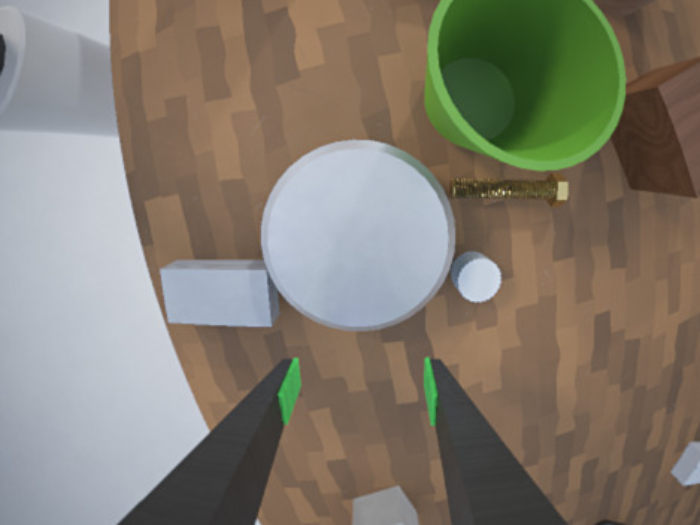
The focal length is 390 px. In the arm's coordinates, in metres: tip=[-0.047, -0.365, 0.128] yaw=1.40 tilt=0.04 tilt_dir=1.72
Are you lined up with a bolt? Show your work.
Bolt: at (514, 188)
Spot straight below the gripper: (362, 327)
Gap right in the image ≈ 0.077 m
Gap up in the image ≈ 0.074 m
Image right, in the arm's axes = (cos(yaw), sin(yaw)) = (cos(1.40), sin(1.40)) = (0.170, 0.985)
Image up, in the arm's axes = (-sin(yaw), cos(yaw)) = (-0.985, 0.170)
Move = gap right × image right + gap up × image up = 0.077 × (0.170, 0.985) + 0.074 × (-0.985, 0.170) = (-0.060, 0.088) m
Target = tip + move = (-0.047, -0.365) + (-0.060, 0.088) = (-0.107, -0.277) m
Distance to move = √((-0.060)² + 0.088²) = 0.107 m
Lined up (within 0.02 m)? 0.107 ≥ 0.02, so no
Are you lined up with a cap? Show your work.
Cap: at (475, 276)
Spot straight below the gripper: (362, 327)
Gap right in the image ≈ 0.056 m
Gap up in the image ≈ 0.032 m
Image right, in the arm's axes = (cos(yaw), sin(yaw)) = (cos(1.40), sin(1.40)) = (0.170, 0.985)
Image up, in the arm's axes = (-sin(yaw), cos(yaw)) = (-0.985, 0.170)
Move = gap right × image right + gap up × image up = 0.056 × (0.170, 0.985) + 0.032 × (-0.985, 0.170) = (-0.022, 0.061) m
Target = tip + move = (-0.047, -0.365) + (-0.022, 0.061) = (-0.069, -0.304) m
Distance to move = √((-0.022)² + 0.061²) = 0.065 m
Lined up (within 0.02 m)? 0.065 ≥ 0.02, so no
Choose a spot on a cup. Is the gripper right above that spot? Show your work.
Cup: at (523, 69)
Spot straight below the gripper: (362, 327)
Gap right in the image ≈ 0.079 m
Gap up in the image ≈ 0.132 m
Image right, in the arm's axes = (cos(yaw), sin(yaw)) = (cos(1.40), sin(1.40)) = (0.170, 0.985)
Image up, in the arm's axes = (-sin(yaw), cos(yaw)) = (-0.985, 0.170)
Move = gap right × image right + gap up × image up = 0.079 × (0.170, 0.985) + 0.132 × (-0.985, 0.170) = (-0.117, 0.100) m
Target = tip + move = (-0.047, -0.365) + (-0.117, 0.100) = (-0.164, -0.265) m
Distance to move = √((-0.117)² + 0.100²) = 0.154 m
Lined up (within 0.02 m)? 0.154 ≥ 0.02, so no
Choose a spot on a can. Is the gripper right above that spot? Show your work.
Can: at (358, 234)
Spot straight below the gripper: (362, 327)
Gap right in the image ≈ 0.000 m
Gap up in the image ≈ 0.057 m
Image right, in the arm's axes = (cos(yaw), sin(yaw)) = (cos(1.40), sin(1.40)) = (0.170, 0.985)
Image up, in the arm's axes = (-sin(yaw), cos(yaw)) = (-0.985, 0.170)
Move = gap right × image right + gap up × image up = 0.000 × (0.170, 0.985) + 0.057 × (-0.985, 0.170) = (-0.056, 0.010) m
Target = tip + move = (-0.047, -0.365) + (-0.056, 0.010) = (-0.103, -0.355) m
Distance to move = √((-0.056)² + 0.010²) = 0.057 m
Lined up (within 0.02 m)? 0.057 ≥ 0.02, so no
